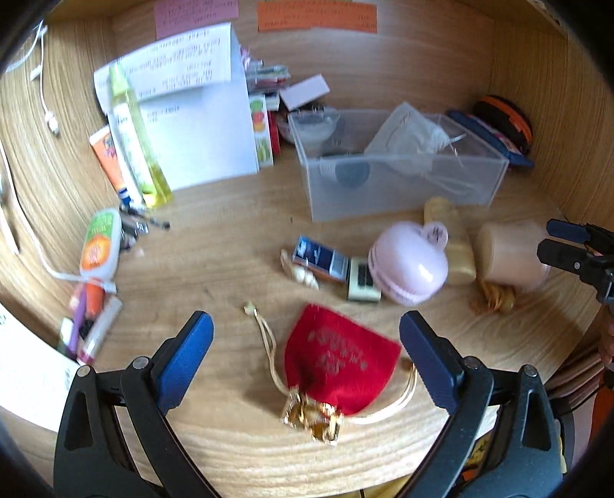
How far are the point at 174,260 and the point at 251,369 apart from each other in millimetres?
141

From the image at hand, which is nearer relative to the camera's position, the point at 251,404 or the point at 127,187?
the point at 251,404

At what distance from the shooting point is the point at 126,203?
28.1cm

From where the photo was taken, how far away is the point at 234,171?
0.317 meters

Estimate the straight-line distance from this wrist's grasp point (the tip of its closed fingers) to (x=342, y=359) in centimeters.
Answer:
4.0

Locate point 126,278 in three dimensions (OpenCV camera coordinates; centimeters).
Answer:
(-19.7, 3.4, 20.1)

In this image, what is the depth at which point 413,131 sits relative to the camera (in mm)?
254

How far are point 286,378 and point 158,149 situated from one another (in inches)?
12.72

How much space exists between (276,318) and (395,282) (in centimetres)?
9.2

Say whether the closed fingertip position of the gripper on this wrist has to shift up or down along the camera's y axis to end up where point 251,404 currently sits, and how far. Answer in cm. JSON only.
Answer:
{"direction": "down", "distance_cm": 6.9}

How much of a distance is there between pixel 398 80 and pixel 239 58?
326 millimetres

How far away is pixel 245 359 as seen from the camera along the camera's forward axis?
0.151m

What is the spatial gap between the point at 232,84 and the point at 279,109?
4.25 inches

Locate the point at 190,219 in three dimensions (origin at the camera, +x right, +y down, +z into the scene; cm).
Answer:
(-14.1, -3.4, 25.9)

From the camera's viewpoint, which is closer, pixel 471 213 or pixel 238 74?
pixel 238 74

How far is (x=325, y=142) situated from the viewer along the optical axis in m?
0.344

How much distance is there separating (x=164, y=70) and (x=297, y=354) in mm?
309

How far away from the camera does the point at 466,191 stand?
238 millimetres

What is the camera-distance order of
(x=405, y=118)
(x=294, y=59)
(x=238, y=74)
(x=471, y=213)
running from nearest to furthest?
(x=238, y=74)
(x=471, y=213)
(x=405, y=118)
(x=294, y=59)

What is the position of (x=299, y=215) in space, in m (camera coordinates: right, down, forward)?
(-0.008, -0.035, 0.253)

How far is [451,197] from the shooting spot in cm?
24.4

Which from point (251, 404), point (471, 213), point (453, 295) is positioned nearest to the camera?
point (251, 404)

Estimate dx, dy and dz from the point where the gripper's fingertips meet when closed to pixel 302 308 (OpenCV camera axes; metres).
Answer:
(-0.004, 0.012, 0.047)

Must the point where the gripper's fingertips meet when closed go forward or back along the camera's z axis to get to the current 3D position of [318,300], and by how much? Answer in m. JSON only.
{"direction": "forward", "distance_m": 0.051}

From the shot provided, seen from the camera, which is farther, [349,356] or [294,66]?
[294,66]

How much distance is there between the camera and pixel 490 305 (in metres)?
0.156

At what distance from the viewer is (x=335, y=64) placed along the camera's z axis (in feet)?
1.066
